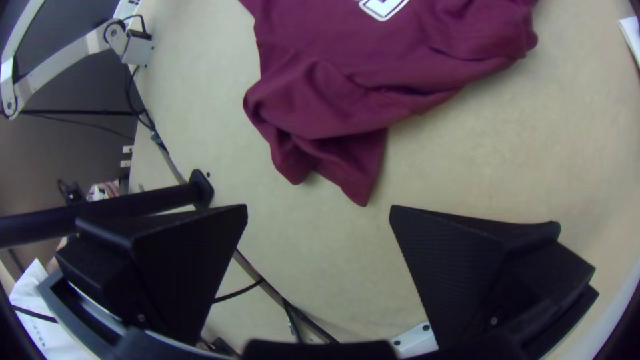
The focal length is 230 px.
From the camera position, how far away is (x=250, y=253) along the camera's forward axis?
24.3cm

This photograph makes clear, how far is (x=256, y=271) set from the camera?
0.245 m

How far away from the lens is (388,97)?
0.149 meters

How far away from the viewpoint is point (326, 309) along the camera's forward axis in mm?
208

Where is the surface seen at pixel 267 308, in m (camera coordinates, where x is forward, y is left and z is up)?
(0.245, 0.071, -0.205)

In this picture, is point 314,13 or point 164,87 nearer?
point 314,13

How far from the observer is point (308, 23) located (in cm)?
18.4

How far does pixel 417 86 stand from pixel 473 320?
0.136 m

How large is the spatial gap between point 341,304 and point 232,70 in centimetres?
28.2

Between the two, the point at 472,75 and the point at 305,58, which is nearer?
the point at 472,75

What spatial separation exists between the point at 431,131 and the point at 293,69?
120 millimetres

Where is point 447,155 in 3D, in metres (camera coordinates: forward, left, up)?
(0.156, -0.097, -0.002)

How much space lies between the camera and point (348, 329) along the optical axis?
0.655 feet

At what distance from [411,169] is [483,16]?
13.1 cm

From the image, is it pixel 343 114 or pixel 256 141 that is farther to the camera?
pixel 256 141

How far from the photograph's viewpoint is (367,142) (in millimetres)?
175

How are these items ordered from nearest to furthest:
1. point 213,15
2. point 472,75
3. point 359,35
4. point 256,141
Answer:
point 472,75 < point 359,35 < point 256,141 < point 213,15

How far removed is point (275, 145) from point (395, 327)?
0.722 ft

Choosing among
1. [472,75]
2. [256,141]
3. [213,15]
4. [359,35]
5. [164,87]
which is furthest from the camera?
[164,87]

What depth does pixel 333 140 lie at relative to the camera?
0.172m

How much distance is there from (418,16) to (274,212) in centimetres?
22.1

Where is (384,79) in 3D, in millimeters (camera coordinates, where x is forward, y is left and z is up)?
(145, -43, 49)

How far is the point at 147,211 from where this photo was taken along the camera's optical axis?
18.9 cm
